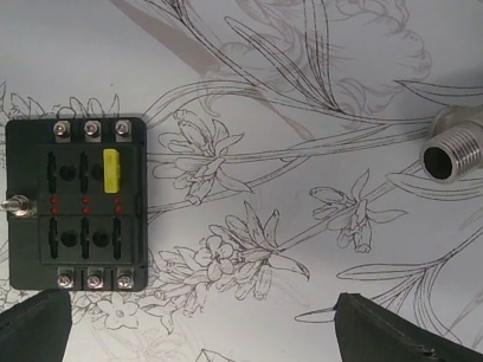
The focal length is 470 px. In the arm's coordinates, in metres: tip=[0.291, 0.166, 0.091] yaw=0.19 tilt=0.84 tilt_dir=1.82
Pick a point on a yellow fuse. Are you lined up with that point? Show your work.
Yellow fuse: pixel (113, 169)
Where the gripper would land if it went straight down: (210, 275)
Offset right in the picture ~ -0.041 m
Offset up in the picture ~ 0.049 m
Picture right, in the arm's axes = (cos(yaw), sin(yaw)) = (cos(0.19), sin(0.19)) = (0.982, 0.189)
Picture up, in the arm's axes = (-sin(yaw), cos(yaw)) = (-0.189, 0.982)
Move = offset right * picture right + offset up * picture up = -0.041 * (0.982, 0.189) + 0.049 * (-0.189, 0.982) = (-0.050, 0.040) m
Target = tip + move = (0.291, 0.166) + (-0.050, 0.040) = (0.241, 0.206) m
Length of the move = sqrt((-0.050)**2 + 0.040**2) = 0.064 m
Lined up (within 0.02 m)? 0.064 >= 0.02, so no
